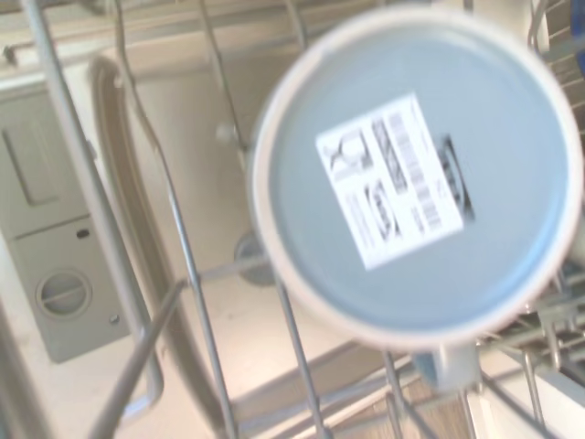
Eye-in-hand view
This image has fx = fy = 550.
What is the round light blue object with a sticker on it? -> An upside-down mug
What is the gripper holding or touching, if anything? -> No gripper can be seen in the photo, so it isn't clear that anything is being held or touched.
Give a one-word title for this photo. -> Dishwasher
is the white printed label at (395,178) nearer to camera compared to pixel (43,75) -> yes
